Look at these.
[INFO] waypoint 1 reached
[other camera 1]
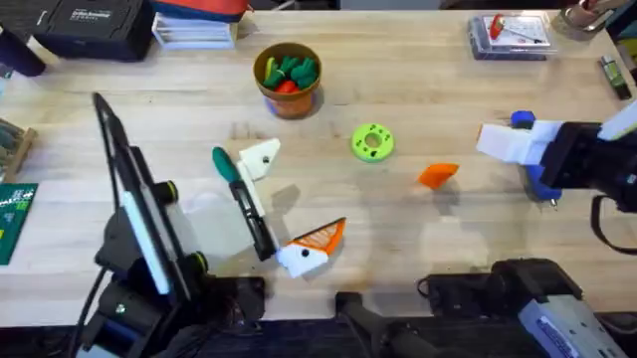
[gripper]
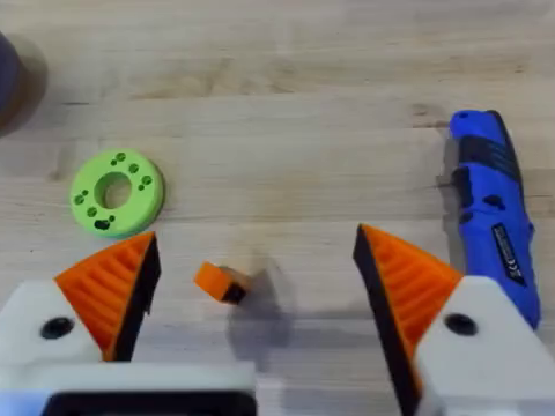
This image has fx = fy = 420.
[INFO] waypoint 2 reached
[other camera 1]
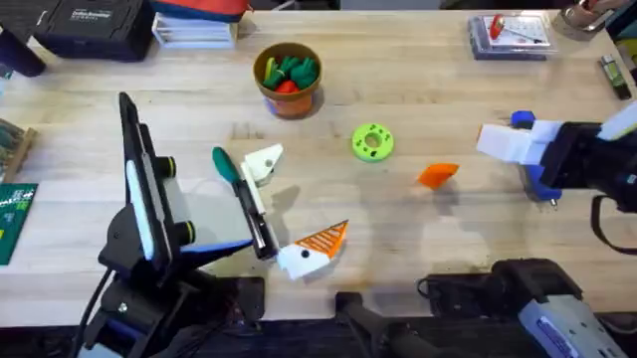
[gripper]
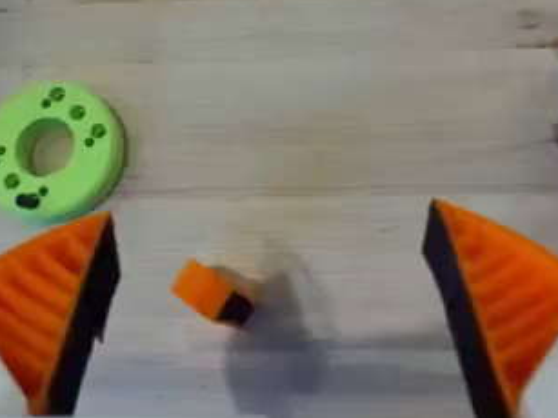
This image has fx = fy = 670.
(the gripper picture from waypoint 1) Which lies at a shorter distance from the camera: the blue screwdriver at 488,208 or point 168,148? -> It's the blue screwdriver at 488,208.
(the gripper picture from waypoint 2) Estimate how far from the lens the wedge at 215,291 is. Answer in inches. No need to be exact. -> Looks like 12 in.
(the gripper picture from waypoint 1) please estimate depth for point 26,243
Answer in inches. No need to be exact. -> It's roughly 16 in from the lens.
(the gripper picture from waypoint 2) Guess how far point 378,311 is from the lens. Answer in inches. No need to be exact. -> It's 15 in away.
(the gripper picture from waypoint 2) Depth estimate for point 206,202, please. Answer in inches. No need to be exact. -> Its depth is about 16 in.
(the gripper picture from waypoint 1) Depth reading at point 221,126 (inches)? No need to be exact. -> About 17 in.
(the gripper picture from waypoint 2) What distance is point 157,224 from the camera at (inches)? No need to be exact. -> Roughly 16 in.
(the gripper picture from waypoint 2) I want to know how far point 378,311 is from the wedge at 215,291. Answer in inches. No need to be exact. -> Best guess: 5 in.
